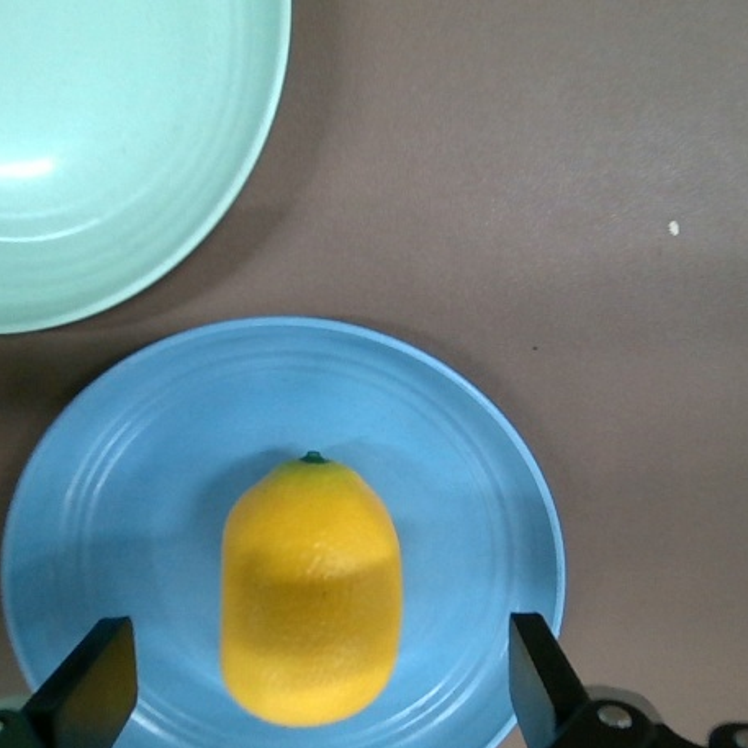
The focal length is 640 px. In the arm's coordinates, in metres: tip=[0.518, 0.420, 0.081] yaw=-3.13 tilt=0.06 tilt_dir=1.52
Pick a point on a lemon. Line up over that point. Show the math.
Lemon: at (311, 593)
Spot straight below the gripper: (326, 592)
Gap right in the image ≈ -0.004 m
Gap up in the image ≈ 0.000 m
Image right, in the arm's axes = (cos(yaw), sin(yaw)) = (cos(-3.13), sin(-3.13)) = (-1.000, -0.012)
Image up, in the arm's axes = (-sin(yaw), cos(yaw)) = (0.012, -1.000)
Move = gap right · image right + gap up · image up = -0.004 · (-1.000, -0.012) + 0.000 · (0.012, -1.000) = (0.004, 0.000) m
Goal = tip + move = (0.518, 0.420) + (0.004, 0.000) = (0.522, 0.420) m
Distance to move = √(0.004² + 0.000²) = 0.004 m
Lined up to begin with (within 0.02 m)? 0.004 < 0.02, so yes
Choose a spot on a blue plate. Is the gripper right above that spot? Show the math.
Blue plate: at (130, 491)
Spot straight below the gripper: (326, 592)
Gap right in the image ≈ -0.072 m
Gap up in the image ≈ 0.015 m
Image right, in the arm's axes = (cos(yaw), sin(yaw)) = (cos(-3.13), sin(-3.13)) = (-1.000, -0.012)
Image up, in the arm's axes = (-sin(yaw), cos(yaw)) = (0.012, -1.000)
Move = gap right · image right + gap up · image up = -0.072 · (-1.000, -0.012) + 0.015 · (0.012, -1.000) = (0.072, -0.014) m
Goal = tip + move = (0.518, 0.420) + (0.072, -0.014) = (0.590, 0.406) m
Distance to move = √(0.072² + (-0.014)²) = 0.073 m
Lined up (within 0.02 m)? 0.073 ≥ 0.02, so no
